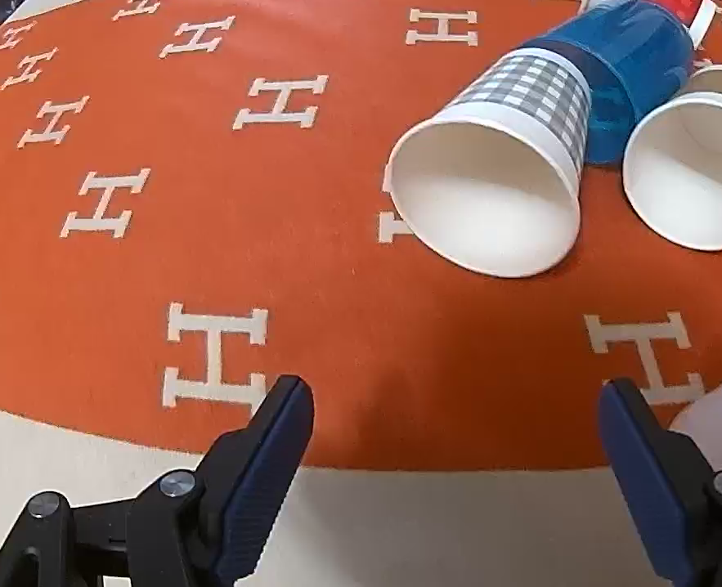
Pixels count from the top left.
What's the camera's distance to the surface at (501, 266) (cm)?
I'd say 20.2 centimeters.
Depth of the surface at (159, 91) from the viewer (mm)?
297 millimeters or so.
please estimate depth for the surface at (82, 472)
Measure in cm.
Looks like 18.4 centimeters.
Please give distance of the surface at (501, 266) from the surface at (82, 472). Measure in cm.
I'd say 20.3 centimeters.
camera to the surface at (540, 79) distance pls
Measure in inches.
Roughly 7.1 inches from the viewpoint.
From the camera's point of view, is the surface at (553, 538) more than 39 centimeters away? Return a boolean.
False
